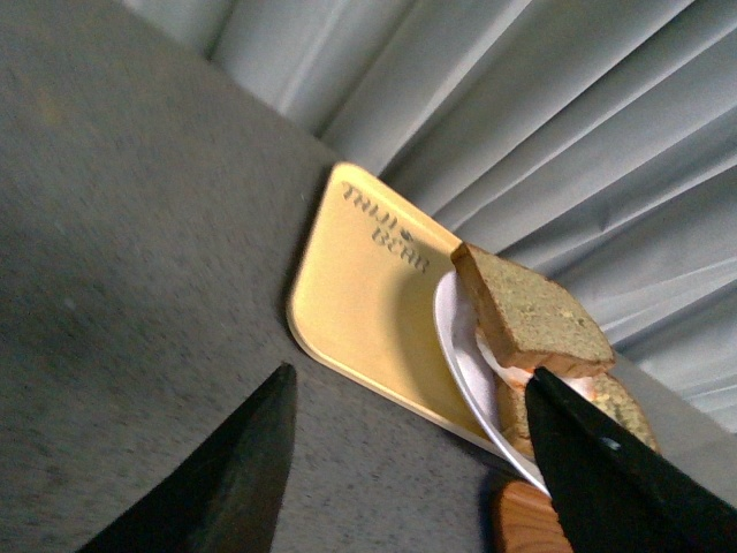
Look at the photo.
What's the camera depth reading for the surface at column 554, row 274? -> 592 mm
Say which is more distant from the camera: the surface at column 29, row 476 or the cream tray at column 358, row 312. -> the cream tray at column 358, row 312
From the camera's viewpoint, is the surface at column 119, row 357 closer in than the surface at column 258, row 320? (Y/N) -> Y
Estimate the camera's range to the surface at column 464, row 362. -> 378 mm
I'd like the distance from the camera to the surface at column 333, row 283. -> 369 mm
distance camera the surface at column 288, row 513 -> 232 mm
